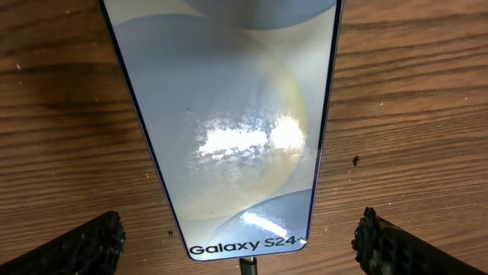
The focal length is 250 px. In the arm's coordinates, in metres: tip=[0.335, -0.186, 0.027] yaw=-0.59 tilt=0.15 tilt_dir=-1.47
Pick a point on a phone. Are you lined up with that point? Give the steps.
Phone: at (226, 60)
Where the gripper would land: (237, 179)
Gap right in the picture: about -0.004 m
Gap up in the picture: about 0.056 m
Picture right, in the arm's axes = (cos(yaw), sin(yaw)) = (cos(-0.59), sin(-0.59)) = (0.831, -0.556)
Picture up, in the arm's axes = (-sin(yaw), cos(yaw)) = (0.556, 0.831)
Move = gap right * picture right + gap up * picture up = -0.004 * (0.831, -0.556) + 0.056 * (0.556, 0.831) = (0.028, 0.049) m
Goal = tip + move = (0.335, -0.186) + (0.028, 0.049) = (0.363, -0.137) m
Distance to move = sqrt(0.028^2 + 0.049^2) = 0.056 m
Lined up (within 0.02 m)? 0.056 >= 0.02, so no
